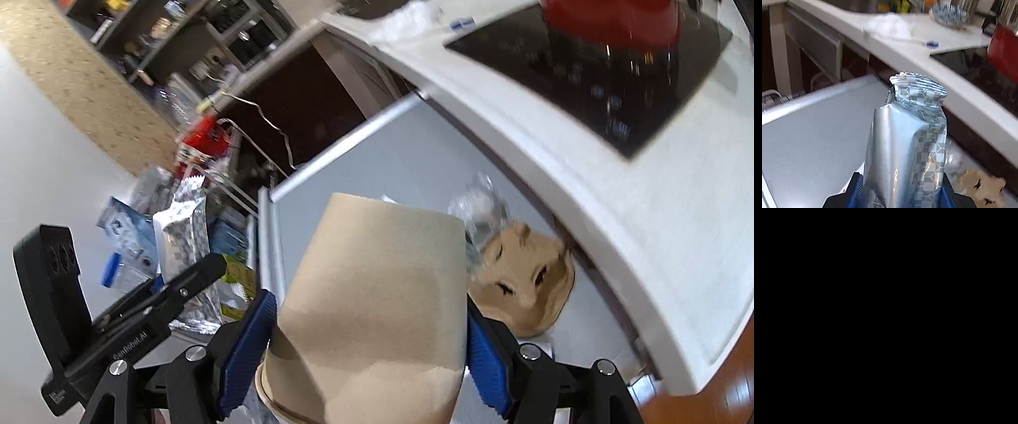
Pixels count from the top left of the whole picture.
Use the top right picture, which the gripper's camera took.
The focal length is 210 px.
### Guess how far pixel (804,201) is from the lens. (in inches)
The camera is 10.8 inches from pixel (804,201).

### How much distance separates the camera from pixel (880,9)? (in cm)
114.8 centimetres or so.

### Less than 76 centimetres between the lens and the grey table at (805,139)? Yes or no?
yes

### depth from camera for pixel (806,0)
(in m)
0.770 metres.

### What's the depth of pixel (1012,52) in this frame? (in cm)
39.1 centimetres from the camera.

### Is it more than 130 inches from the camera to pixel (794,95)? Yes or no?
no

